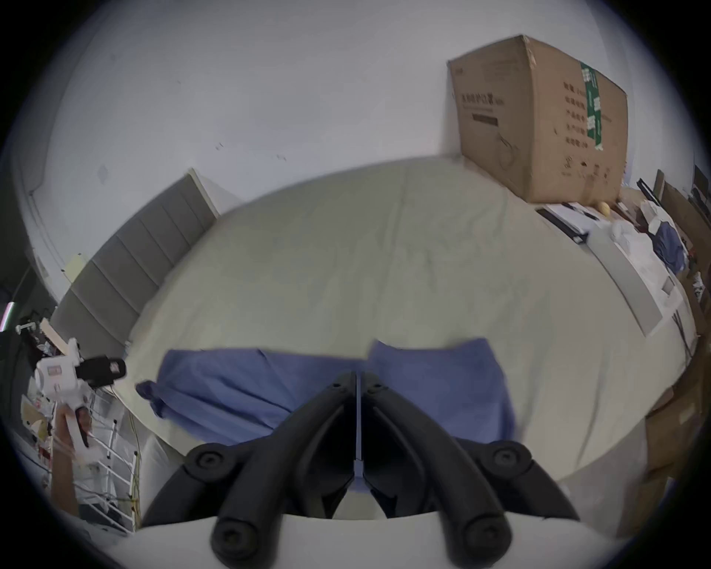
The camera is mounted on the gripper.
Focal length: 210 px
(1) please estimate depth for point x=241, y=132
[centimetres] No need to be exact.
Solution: Approximately 81 centimetres.
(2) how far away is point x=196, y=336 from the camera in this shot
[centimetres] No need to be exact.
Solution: I'd estimate 40 centimetres.
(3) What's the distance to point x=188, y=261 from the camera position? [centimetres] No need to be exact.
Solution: About 75 centimetres from the camera.
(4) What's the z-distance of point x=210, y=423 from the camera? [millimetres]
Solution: It's roughly 223 millimetres from the lens.
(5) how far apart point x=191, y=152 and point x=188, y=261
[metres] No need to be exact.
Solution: Around 0.74 metres.
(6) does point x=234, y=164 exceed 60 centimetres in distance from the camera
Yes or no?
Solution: Yes.
